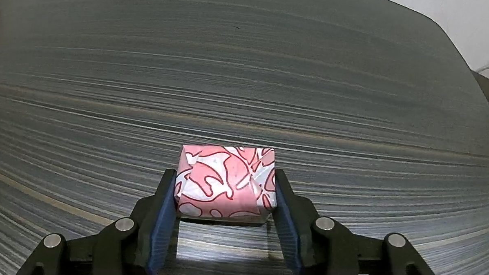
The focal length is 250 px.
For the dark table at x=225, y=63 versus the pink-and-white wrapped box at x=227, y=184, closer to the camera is the pink-and-white wrapped box.
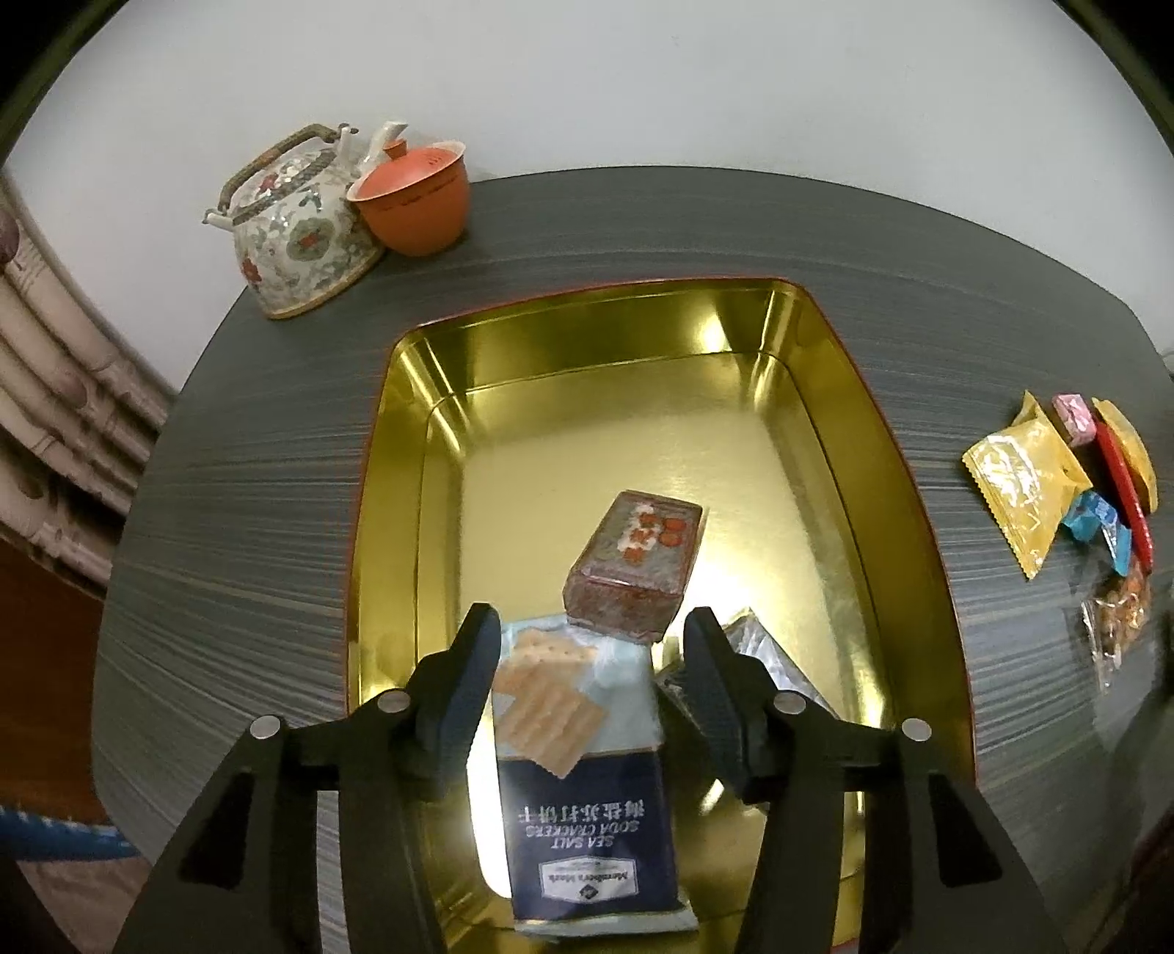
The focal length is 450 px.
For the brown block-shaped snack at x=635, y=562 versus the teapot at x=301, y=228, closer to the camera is the brown block-shaped snack.
